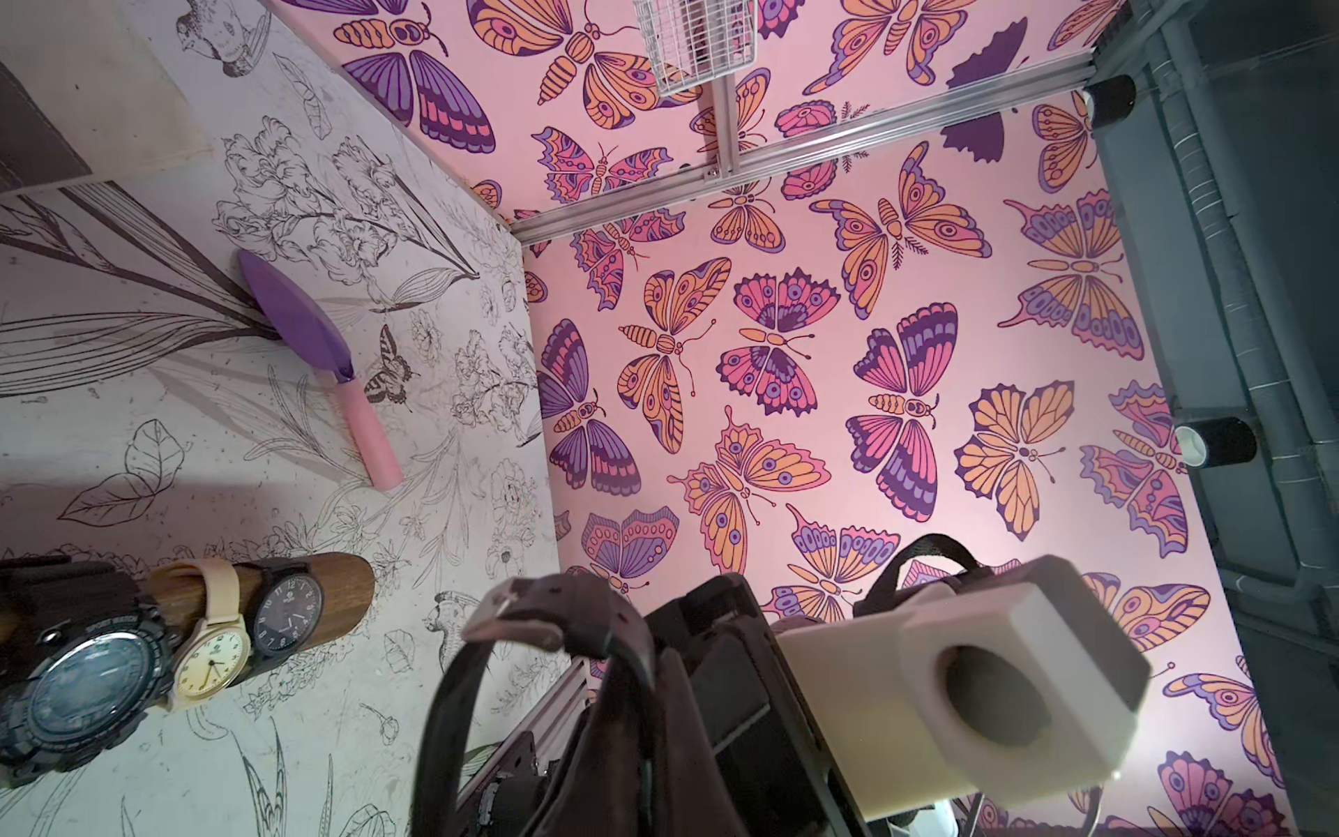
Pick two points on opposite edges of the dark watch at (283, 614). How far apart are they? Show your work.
Physical size ≈ 5.2 cm
Endpoints: (278, 559), (287, 657)
Size in pixels = √((287 − 278)² + (657 − 559)²) = 98 px
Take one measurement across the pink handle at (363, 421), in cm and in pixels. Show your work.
Physical size ≈ 10.0 cm
Endpoints: (347, 382), (392, 490)
Size in pixels = √((392 − 347)² + (490 − 382)²) = 117 px
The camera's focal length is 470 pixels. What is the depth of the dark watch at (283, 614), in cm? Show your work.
Depth = focal length × physical size / size in pixels = 470 × 5.2 / 98 = 24.9 cm
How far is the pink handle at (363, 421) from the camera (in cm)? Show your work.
Depth = focal length × physical size / size in pixels = 470 × 10.0 / 117 = 40.2 cm
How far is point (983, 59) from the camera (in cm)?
68.3
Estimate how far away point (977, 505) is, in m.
0.71
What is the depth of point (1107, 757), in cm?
8.8
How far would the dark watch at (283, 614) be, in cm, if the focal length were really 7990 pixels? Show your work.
Depth = focal length × physical size / size in pixels = 7990 × 5.2 / 98 = 424.0 cm
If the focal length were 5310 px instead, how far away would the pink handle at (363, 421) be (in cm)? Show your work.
Depth = focal length × physical size / size in pixels = 5310 × 10.0 / 117 = 453.8 cm
